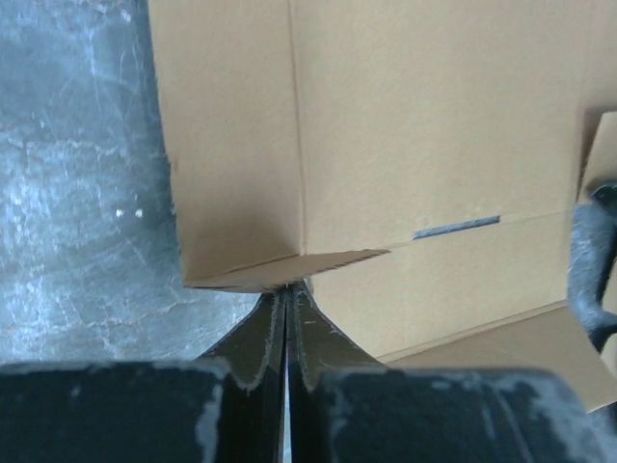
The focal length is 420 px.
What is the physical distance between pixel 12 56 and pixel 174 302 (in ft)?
0.35

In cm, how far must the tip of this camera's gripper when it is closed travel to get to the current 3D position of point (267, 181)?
5.1

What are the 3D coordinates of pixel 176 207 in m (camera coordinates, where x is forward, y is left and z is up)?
(0.164, 0.053, 0.009)

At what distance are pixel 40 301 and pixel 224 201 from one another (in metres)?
0.08

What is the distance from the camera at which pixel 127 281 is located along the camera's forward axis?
0.539ft

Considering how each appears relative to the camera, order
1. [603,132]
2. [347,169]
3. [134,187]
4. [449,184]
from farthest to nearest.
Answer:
[603,132], [449,184], [347,169], [134,187]

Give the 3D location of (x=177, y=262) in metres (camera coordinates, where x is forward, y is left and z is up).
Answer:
(0.171, 0.055, -0.013)

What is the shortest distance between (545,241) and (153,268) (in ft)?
0.74

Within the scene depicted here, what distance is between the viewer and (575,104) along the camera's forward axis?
0.24 m

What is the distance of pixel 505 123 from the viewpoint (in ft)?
0.74

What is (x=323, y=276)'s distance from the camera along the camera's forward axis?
7.82 inches

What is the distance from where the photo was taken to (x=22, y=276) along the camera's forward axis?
14.9 cm

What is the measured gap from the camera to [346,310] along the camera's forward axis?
20.8 centimetres

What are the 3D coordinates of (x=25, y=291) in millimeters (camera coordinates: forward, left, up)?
(150, 106, -23)

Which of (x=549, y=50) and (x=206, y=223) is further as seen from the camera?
(x=549, y=50)

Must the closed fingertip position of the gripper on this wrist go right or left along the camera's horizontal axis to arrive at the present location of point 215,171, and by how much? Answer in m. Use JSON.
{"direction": "left", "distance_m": 0.030}

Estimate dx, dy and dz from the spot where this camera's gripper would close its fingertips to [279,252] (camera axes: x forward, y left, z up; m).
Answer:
(0.038, 0.005, 0.010)

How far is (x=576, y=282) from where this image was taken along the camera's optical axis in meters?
0.28

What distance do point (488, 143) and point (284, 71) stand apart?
119 millimetres

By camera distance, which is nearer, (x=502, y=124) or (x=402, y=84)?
(x=402, y=84)

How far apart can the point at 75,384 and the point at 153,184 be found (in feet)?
0.46

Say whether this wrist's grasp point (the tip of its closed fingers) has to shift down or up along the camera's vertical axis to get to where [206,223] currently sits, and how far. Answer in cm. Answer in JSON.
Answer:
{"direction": "up", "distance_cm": 2.2}

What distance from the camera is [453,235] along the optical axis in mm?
227

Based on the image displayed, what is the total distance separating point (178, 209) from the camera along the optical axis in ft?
0.54

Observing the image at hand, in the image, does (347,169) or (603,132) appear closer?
(347,169)

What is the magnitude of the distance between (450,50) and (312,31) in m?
0.07

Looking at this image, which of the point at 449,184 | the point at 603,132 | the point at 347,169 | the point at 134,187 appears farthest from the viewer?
the point at 603,132
